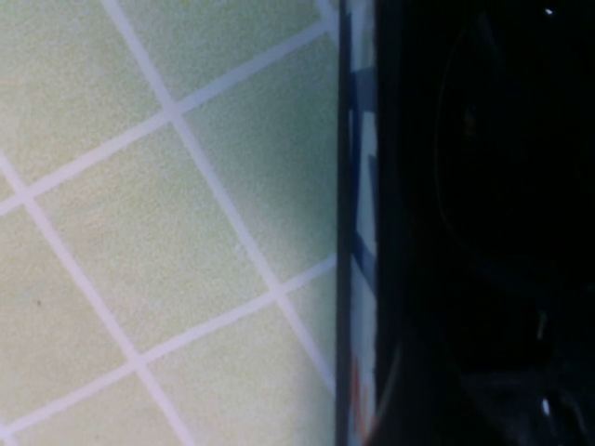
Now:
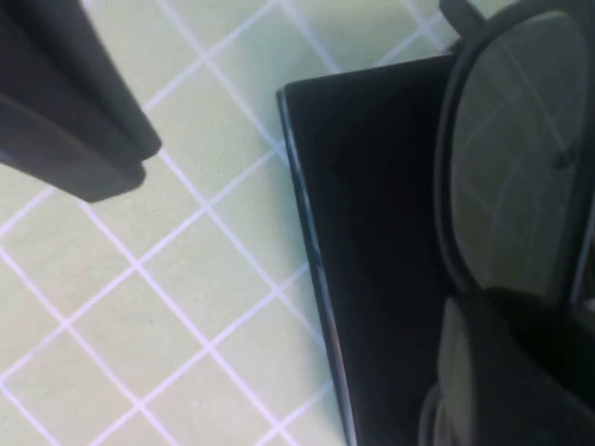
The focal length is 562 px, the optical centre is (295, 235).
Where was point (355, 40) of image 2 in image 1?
out of view
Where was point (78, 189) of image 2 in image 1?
moved
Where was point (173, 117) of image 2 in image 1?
out of view
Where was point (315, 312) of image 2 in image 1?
[335, 339]
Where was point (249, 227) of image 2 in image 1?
[249, 171]
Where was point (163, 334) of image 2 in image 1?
[64, 326]
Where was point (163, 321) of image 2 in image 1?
[67, 305]
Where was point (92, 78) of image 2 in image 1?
moved
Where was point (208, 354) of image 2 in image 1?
[139, 372]
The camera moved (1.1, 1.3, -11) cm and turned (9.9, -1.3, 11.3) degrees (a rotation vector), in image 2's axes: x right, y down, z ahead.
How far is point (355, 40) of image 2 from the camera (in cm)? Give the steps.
Same point in image 1: out of view, so can't triangulate
Depth by eye ≈ 23.4 cm
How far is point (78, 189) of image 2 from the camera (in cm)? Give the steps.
Same point in image 1: it moved, so can't triangulate
Depth by eye ≈ 13.0 cm
